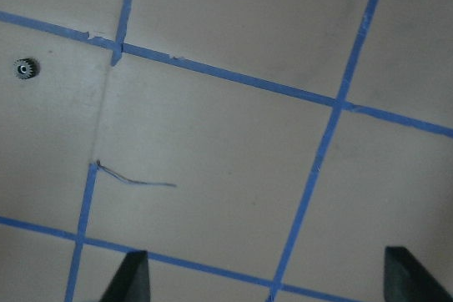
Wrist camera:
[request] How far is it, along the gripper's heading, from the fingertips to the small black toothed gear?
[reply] 0.264 metres.
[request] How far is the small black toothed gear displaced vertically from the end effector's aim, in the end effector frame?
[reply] Around 0.082 metres up, I think.
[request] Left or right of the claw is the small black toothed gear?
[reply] Confirmed: left.
